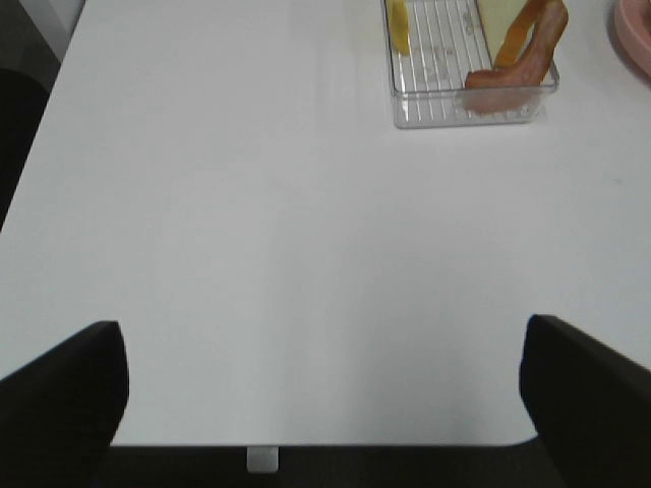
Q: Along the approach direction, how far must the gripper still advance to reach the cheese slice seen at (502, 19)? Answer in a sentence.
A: Depth-wise, along the approach, the cheese slice seen at (502, 19) lies in front of the fingers by 15.4 in.
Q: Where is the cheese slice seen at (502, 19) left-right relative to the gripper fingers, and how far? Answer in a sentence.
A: Relative to the jaws, the side-to-side position of the cheese slice seen at (502, 19) is 6.6 in to the right.
